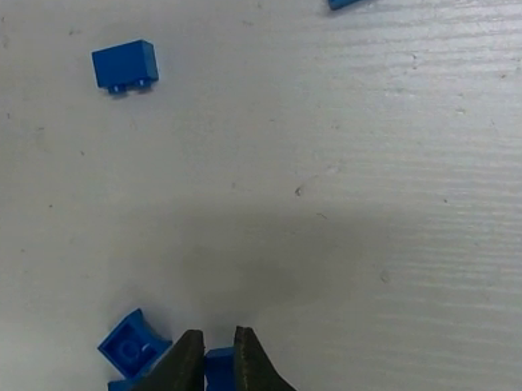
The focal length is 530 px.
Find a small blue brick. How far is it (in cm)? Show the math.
Pixel: (124, 67)
Endpoints: (95, 74), (155, 61)
Apparent span = √((155 - 95)² + (74 - 61)²) = 61 px
True span ≈ 1.7 cm
Distance from the camera = focal length · true span / apparent span = 530 · 1.7 / 61 = 14.8 cm
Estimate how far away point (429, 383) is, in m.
0.150
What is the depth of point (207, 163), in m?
0.152
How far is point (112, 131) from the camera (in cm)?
15.6
